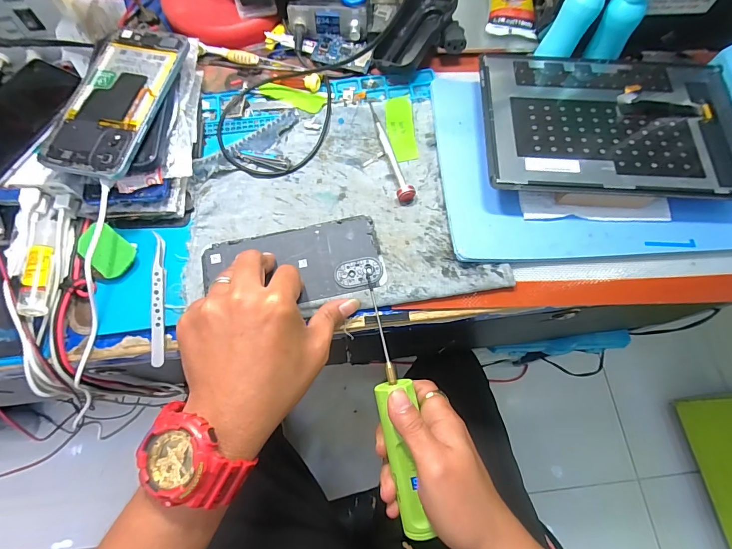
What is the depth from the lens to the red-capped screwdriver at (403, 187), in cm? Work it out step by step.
Edge pixels: (371, 102), (405, 205)
True size across the line of sight ≈ 10.9 cm
Size in pixels = √((405 - 371)² + (205 - 102)²) = 108 px
Focal length ≈ 380 px
Depth = focal length · true size / size in pixels = 380 · 10.9 / 108 = 38.4 cm
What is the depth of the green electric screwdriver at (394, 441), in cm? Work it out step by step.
Edge pixels: (369, 270), (418, 541)
True size across the line of sight ≈ 22.9 cm
Size in pixels = √((418 - 369)² + (541 - 270)²) = 275 px
Depth = focal length · true size / size in pixels = 380 · 22.9 / 275 = 31.6 cm
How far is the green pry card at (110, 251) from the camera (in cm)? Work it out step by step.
Edge pixels: (81, 234), (128, 269)
True size across the line of sight ≈ 5.1 cm
Size in pixels = √((128 - 81)² + (269 - 234)²) = 59 px
Depth = focal length · true size / size in pixels = 380 · 5.1 / 59 = 32.8 cm
